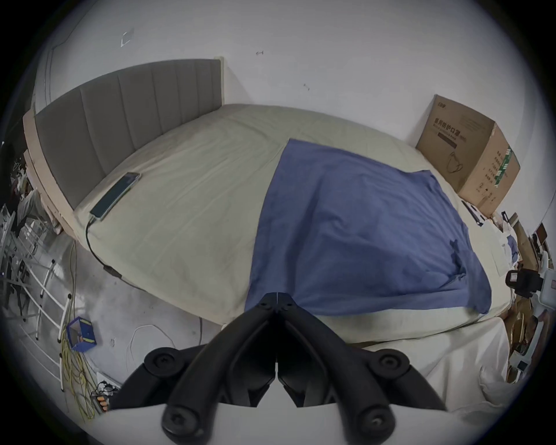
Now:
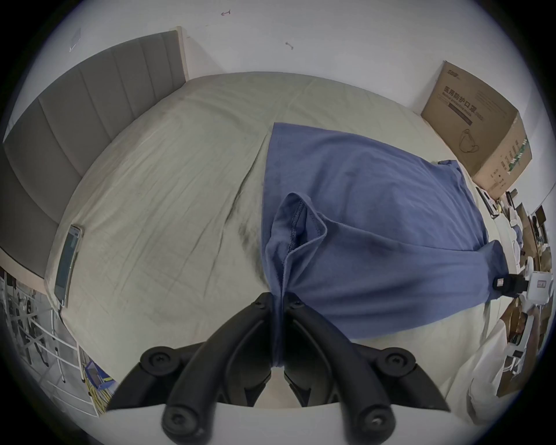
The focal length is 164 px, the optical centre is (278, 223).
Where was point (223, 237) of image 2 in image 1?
[255, 182]
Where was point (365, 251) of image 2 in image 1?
[337, 197]
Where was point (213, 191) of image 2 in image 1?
[250, 164]
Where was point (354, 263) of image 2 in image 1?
[330, 200]
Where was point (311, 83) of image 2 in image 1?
[320, 118]
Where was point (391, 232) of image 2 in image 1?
[358, 194]
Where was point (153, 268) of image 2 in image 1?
[205, 192]
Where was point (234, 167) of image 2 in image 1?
[263, 157]
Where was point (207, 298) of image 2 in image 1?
[240, 205]
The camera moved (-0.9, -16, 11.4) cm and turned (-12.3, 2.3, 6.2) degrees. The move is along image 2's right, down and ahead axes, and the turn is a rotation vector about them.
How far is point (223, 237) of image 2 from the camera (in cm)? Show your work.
In image 1: (255, 182)
Lens distortion: small
With the camera's turn undone = (255, 182) rotated by (12.3, -2.3, -6.2) degrees = (239, 145)
Shift in y = 145 - 237 = -92 px
Pixels from centre = 145 - 223 = -78 px
Depth = (focal length * move down - pixels from centre * move ahead) / shift = (164 * (-16) - (-78) * 11.4) / (-92) = (-2624 - (-889.2)) / (-92) = -1734.8 / (-92) = 18.9 cm
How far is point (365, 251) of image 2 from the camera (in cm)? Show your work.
In image 1: (337, 197)
Lens distortion: too large to triangulate
Depth by eye ≈ 17.5 cm
